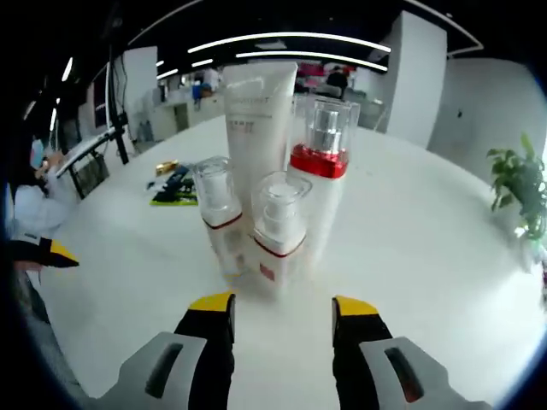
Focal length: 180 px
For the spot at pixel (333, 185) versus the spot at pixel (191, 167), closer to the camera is the spot at pixel (333, 185).
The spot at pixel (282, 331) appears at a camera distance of 13.8 cm.
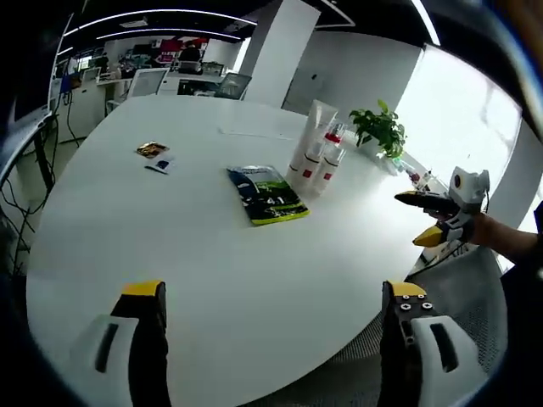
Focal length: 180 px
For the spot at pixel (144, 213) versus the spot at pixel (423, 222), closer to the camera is the spot at pixel (144, 213).
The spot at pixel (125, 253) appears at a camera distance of 15.7 cm.
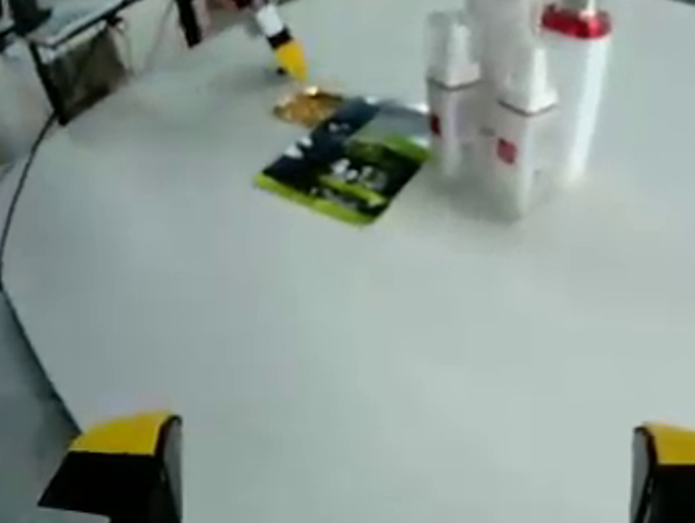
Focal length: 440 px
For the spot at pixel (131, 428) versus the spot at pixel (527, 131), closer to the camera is the spot at pixel (131, 428).
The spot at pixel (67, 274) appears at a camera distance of 29.8 cm.
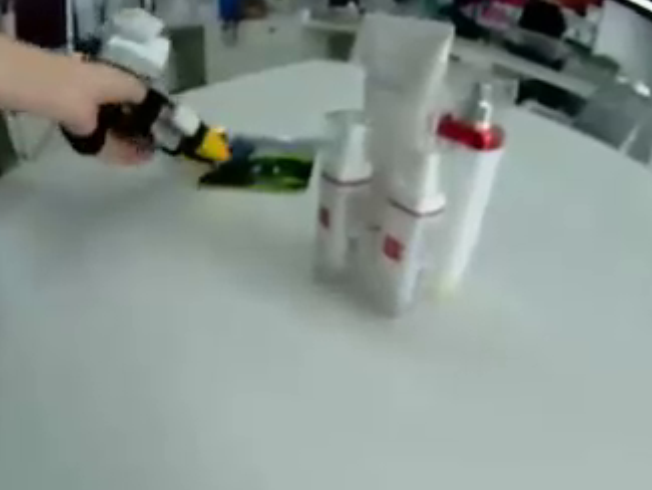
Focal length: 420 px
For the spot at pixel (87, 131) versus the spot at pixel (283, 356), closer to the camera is the spot at pixel (283, 356).
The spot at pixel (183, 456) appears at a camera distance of 18.4 cm.
